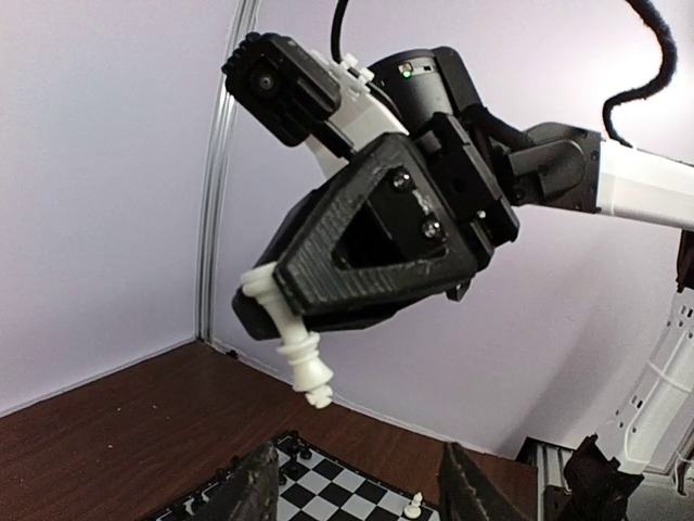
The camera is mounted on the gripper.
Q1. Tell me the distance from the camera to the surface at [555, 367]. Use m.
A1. 0.512 m.

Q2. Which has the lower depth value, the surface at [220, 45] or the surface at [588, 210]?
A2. The surface at [588, 210].

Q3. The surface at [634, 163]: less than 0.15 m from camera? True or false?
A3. False.

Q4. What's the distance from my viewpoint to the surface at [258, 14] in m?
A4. 0.634 m.

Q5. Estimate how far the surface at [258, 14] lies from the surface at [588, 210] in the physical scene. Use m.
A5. 0.759 m.

